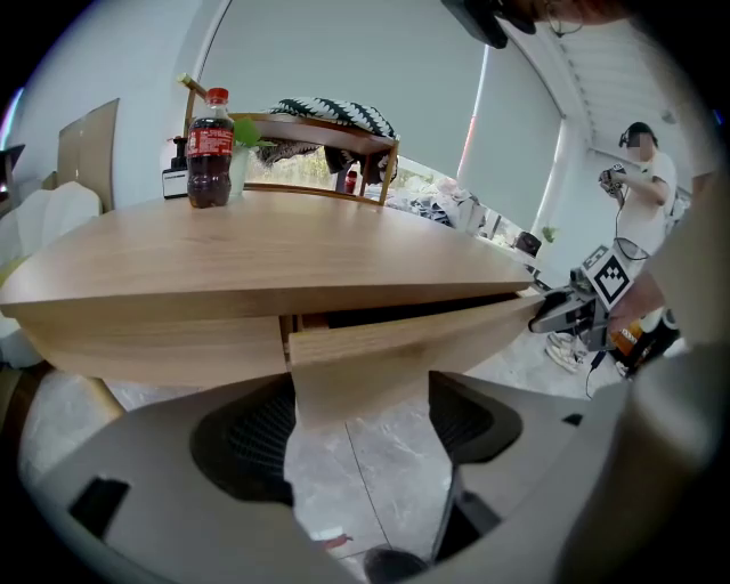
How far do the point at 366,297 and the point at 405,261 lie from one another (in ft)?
0.171

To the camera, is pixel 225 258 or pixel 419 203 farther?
pixel 419 203

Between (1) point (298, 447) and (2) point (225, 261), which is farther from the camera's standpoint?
(1) point (298, 447)

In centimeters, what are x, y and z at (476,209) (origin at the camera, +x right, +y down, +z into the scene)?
(80.9, -61.1, 106.7)

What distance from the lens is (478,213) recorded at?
3.540ft

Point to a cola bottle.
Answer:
(209, 134)

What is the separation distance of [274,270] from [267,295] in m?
0.015

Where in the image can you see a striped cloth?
(331,114)

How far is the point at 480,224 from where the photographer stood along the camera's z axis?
1132 mm

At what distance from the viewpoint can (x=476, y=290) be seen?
5.10 inches

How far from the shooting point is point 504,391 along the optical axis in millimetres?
54

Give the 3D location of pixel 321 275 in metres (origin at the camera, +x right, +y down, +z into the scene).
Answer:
(-0.021, -0.008, 0.081)

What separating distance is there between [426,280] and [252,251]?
10.5 centimetres

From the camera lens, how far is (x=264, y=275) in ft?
0.231

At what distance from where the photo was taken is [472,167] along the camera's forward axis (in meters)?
1.043

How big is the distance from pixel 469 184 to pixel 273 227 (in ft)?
5.168

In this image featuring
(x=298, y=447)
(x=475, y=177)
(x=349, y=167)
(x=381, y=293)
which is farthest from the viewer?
(x=475, y=177)

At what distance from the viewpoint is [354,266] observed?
98 millimetres

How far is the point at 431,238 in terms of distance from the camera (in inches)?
9.12
